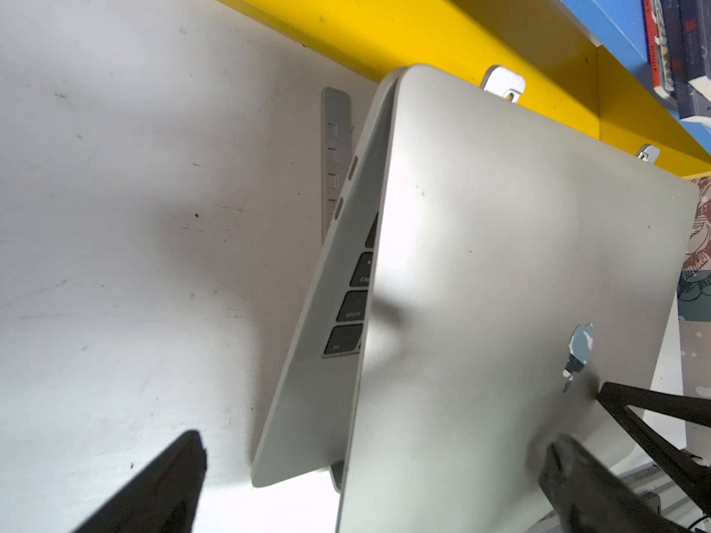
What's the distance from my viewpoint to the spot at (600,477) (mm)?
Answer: approx. 76 millimeters
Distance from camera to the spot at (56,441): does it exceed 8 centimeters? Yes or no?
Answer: yes
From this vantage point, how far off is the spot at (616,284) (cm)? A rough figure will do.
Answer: approx. 19 centimeters
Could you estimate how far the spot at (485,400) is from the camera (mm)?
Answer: approx. 153 millimeters
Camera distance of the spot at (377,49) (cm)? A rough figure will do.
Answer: approx. 27 centimeters
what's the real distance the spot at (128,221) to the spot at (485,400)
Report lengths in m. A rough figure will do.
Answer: approx. 0.19 meters
